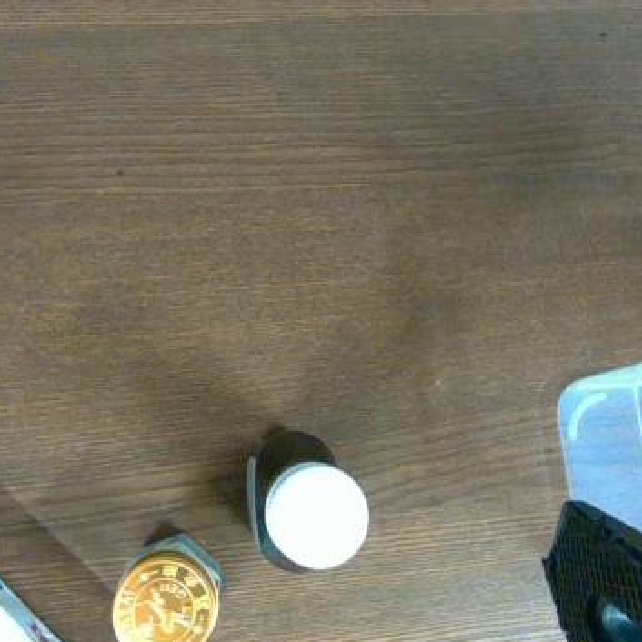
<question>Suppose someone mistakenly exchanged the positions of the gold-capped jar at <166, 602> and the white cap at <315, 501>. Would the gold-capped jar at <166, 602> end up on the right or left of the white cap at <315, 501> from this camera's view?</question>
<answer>Right.</answer>
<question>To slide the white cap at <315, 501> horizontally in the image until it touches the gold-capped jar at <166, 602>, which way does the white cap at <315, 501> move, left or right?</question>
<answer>Left.</answer>
